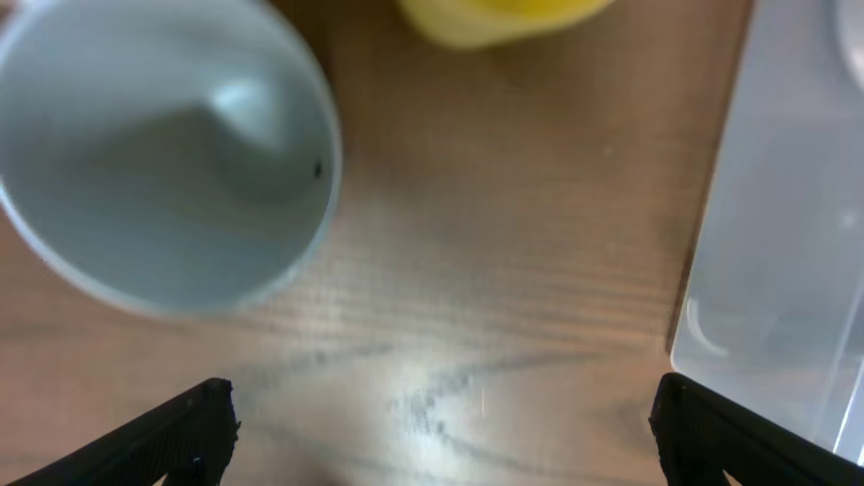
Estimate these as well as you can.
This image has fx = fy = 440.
Query: If you listed the objects in the order a Hebrew reader scans a line, which comes last, the white cup at (172, 147) or the yellow cup at (466, 24)?
Result: the white cup
Query: Is the white cup at (172, 147) the wrong answer to 'which is more to the left in this image, the white cup at (172, 147) or the yellow cup at (466, 24)?'
Result: no
